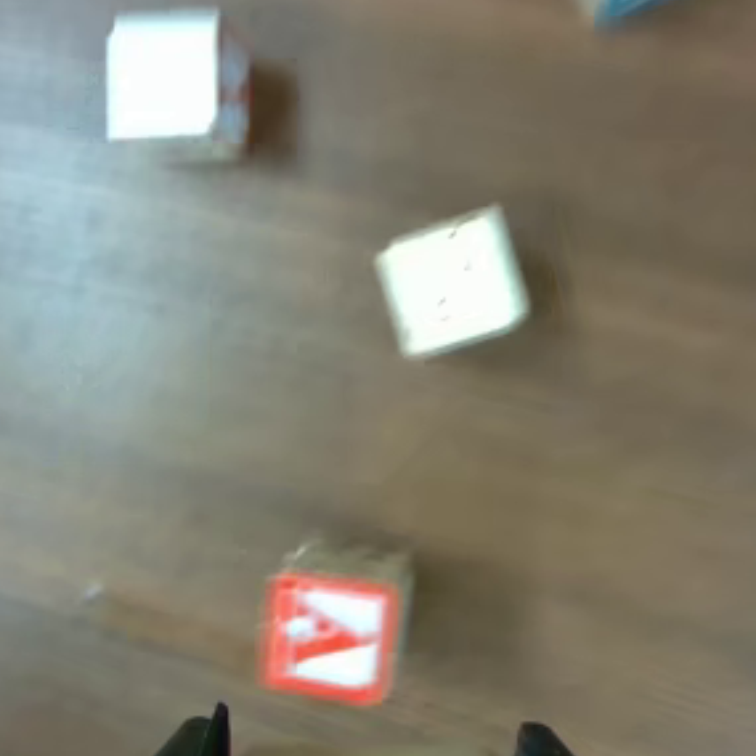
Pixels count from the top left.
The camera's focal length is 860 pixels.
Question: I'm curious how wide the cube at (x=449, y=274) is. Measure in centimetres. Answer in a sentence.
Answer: From the image, the width of the cube at (x=449, y=274) is estimated at 3.5 centimetres.

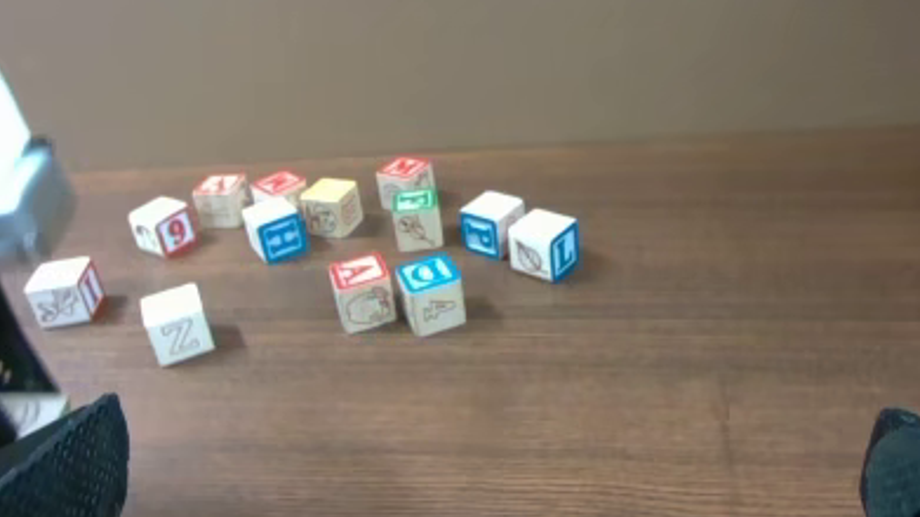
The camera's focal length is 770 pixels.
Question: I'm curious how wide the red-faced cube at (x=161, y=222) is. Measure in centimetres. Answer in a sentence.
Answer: From the image, the width of the red-faced cube at (x=161, y=222) is estimated at 3.9 centimetres.

